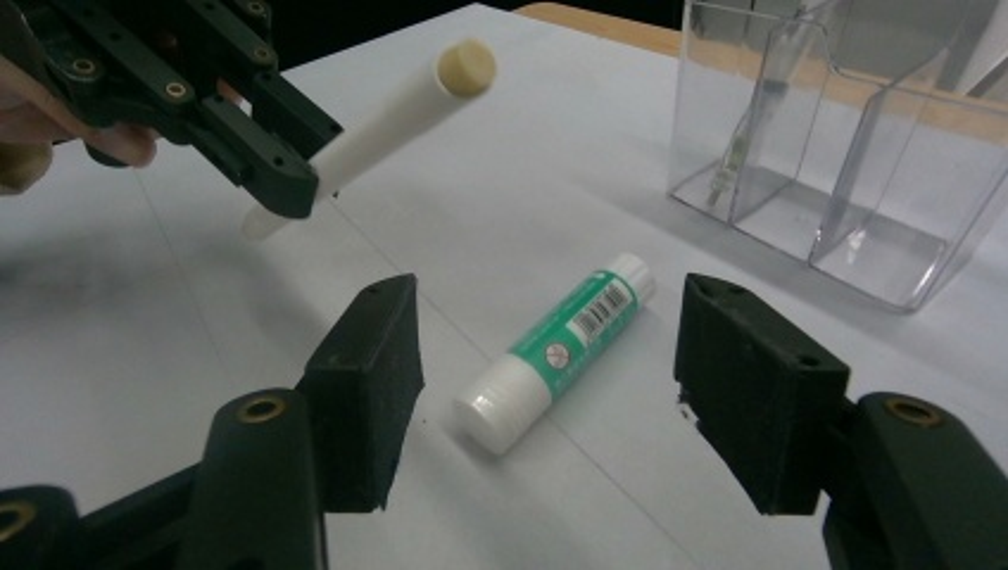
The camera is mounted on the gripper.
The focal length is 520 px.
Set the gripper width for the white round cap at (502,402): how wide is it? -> about 3.1 centimeters
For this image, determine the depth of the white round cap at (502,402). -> about 17.5 centimeters
